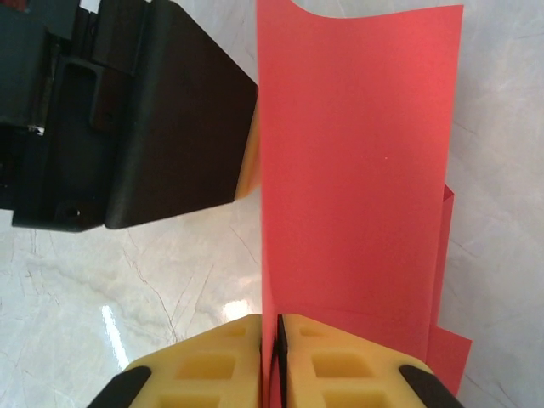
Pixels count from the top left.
I'm trying to aim at the paper at <355, 93> — tell me the sideways and up/down shift. Answer in cm.
Move 3.0 cm right and 5.5 cm up to align with the paper at <355, 93>.
With 3 cm more along my pointing direction, would I still be short of the paper at <355, 93>? Write 1 for yes and 0 for no.
1
